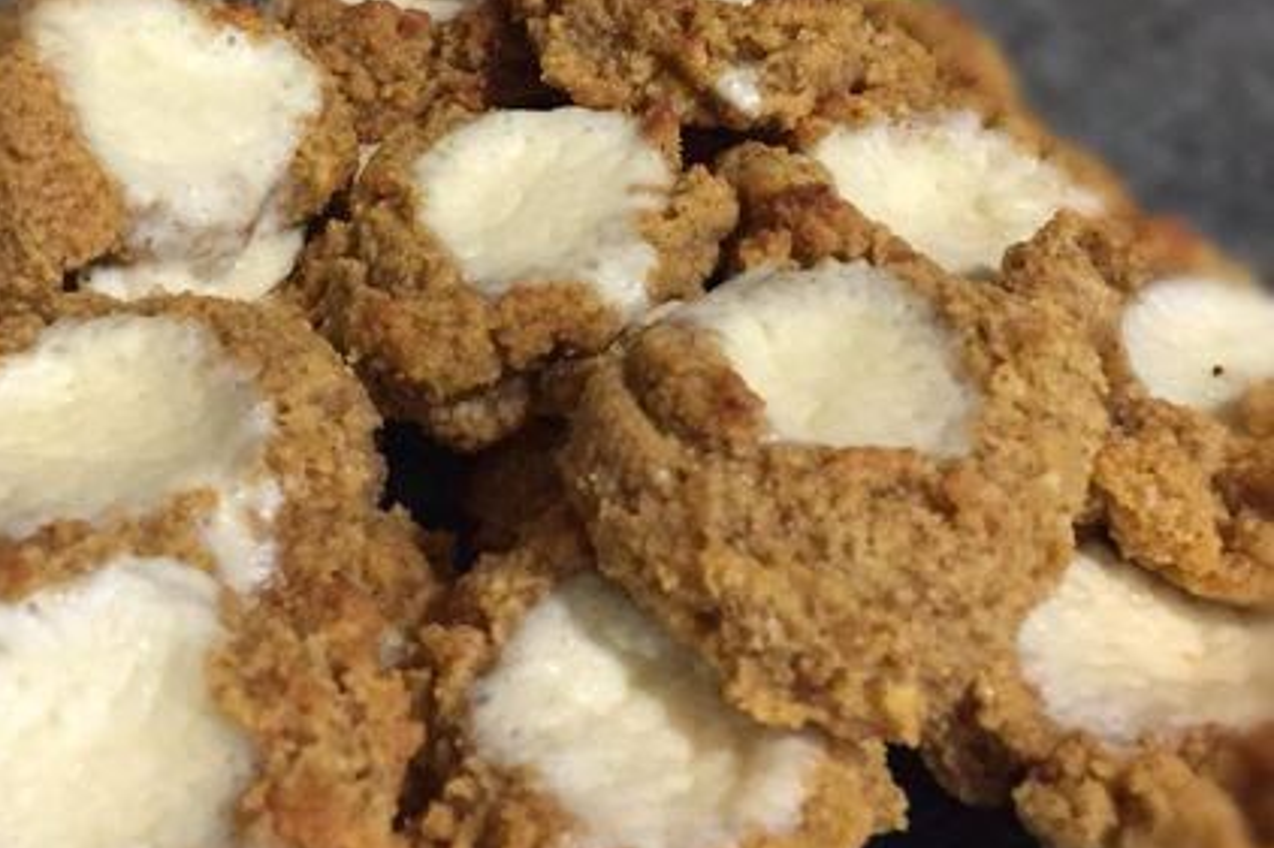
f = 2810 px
> What's the actual width across the brown cookie crust seen at (837, 523) in cm? Tell me briefly.
5.5 centimetres
> How far into the scene is the brown cookie crust seen at (837, 523), counting from the camera in cm? Answer in a sentence.
I'd say 31.0 centimetres.
